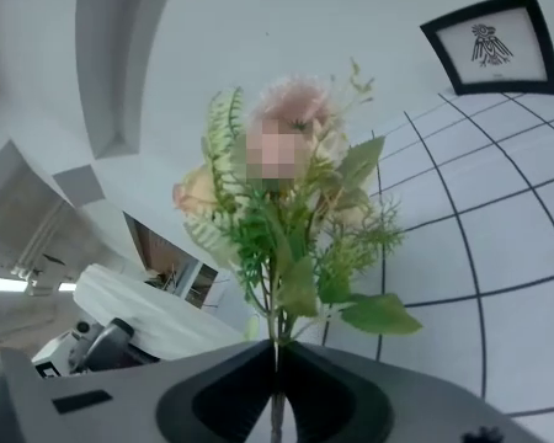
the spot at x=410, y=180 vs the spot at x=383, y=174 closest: the spot at x=410, y=180
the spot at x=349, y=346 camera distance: 11.9 cm
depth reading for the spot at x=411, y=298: 10.7 cm
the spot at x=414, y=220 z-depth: 14.4 cm
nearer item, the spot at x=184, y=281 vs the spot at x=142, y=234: the spot at x=184, y=281
